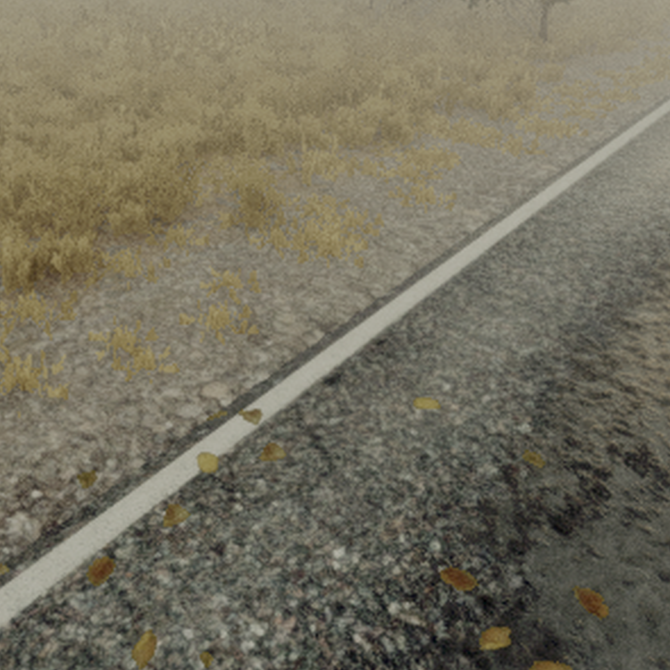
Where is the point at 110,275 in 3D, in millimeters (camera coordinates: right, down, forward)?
(-1872, -483, 5856)

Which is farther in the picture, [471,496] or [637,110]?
[637,110]

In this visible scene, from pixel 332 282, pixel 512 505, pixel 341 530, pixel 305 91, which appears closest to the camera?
pixel 341 530

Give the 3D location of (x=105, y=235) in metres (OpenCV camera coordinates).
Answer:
(-2.13, -0.92, 6.48)

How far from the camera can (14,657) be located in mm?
2989

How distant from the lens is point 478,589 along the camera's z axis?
359 centimetres

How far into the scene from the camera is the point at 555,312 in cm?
578

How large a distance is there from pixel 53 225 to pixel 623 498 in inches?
197

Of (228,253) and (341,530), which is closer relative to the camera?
(341,530)

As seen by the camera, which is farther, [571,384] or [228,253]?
[228,253]

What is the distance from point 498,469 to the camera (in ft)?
14.0

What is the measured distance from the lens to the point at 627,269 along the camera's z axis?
6.52 m

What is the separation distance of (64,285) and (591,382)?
380 cm

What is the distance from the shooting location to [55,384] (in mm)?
4621

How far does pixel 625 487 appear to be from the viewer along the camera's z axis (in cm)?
426

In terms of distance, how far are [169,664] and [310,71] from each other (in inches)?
458

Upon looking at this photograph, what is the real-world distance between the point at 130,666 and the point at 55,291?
3277 mm

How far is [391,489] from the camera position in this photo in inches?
159

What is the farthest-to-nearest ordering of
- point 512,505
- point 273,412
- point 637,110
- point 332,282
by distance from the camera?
1. point 637,110
2. point 332,282
3. point 273,412
4. point 512,505

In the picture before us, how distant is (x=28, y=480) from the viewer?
3.93 metres

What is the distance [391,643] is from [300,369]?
1.91 meters

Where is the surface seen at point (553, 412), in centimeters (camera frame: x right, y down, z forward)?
(120, 38, 474)

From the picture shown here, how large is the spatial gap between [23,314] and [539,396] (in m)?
3.50
